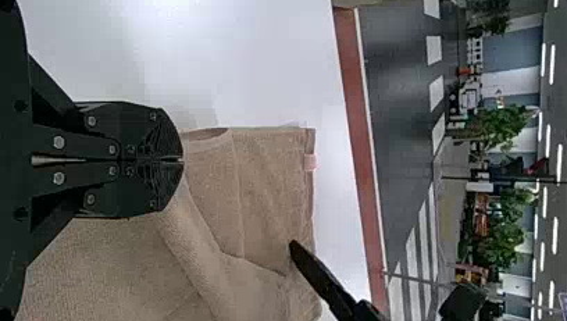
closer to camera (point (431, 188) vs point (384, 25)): Point (384, 25).
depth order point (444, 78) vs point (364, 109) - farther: Point (444, 78).
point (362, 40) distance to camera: 10 ft.
